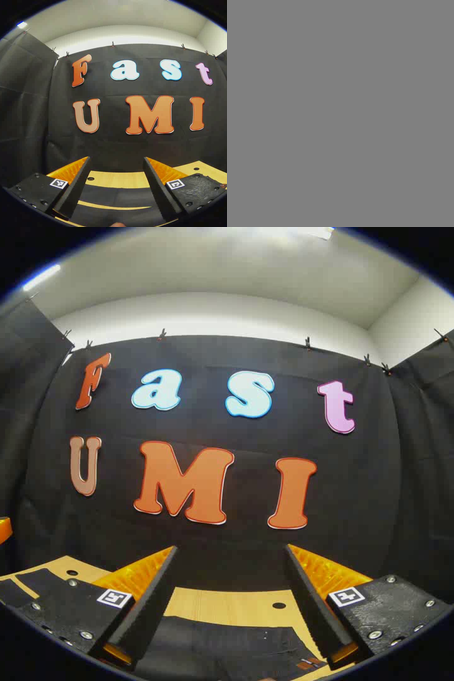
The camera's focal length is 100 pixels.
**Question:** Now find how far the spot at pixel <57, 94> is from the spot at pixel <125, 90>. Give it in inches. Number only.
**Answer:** 27.7

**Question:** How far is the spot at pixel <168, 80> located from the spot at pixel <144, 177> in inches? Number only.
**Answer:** 35.4

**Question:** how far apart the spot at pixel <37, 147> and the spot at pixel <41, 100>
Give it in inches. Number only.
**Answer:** 21.6

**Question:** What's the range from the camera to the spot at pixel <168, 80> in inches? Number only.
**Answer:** 27.0

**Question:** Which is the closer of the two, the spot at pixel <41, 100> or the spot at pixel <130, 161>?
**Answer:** spot at pixel <130, 161>

